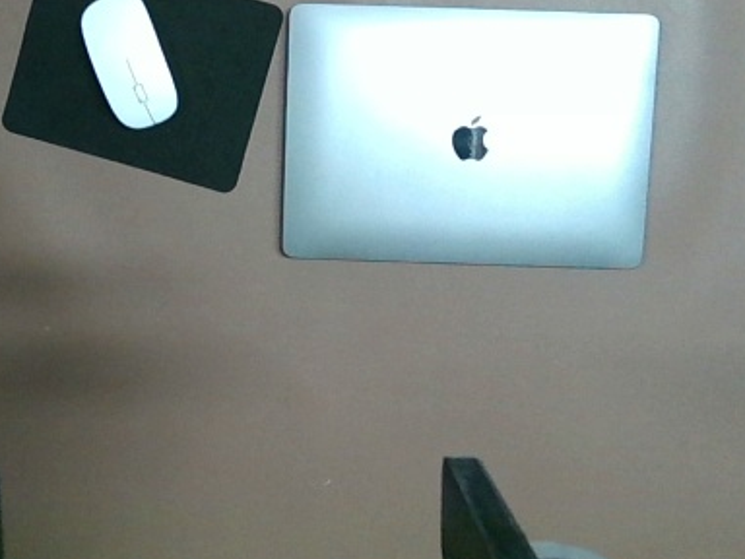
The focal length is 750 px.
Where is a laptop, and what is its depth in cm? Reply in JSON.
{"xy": [470, 136], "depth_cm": 62.4}
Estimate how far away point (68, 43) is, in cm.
63.2
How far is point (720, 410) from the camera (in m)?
0.641
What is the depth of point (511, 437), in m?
0.648
